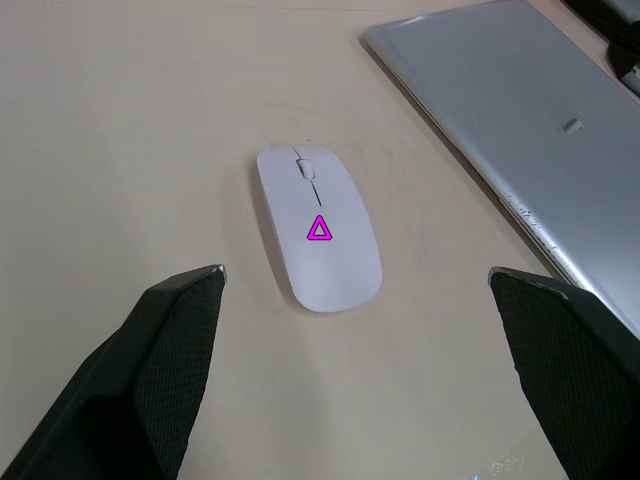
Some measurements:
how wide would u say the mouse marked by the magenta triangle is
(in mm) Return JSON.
{"value_mm": 56}
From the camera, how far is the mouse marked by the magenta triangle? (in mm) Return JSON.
{"value_mm": 220}
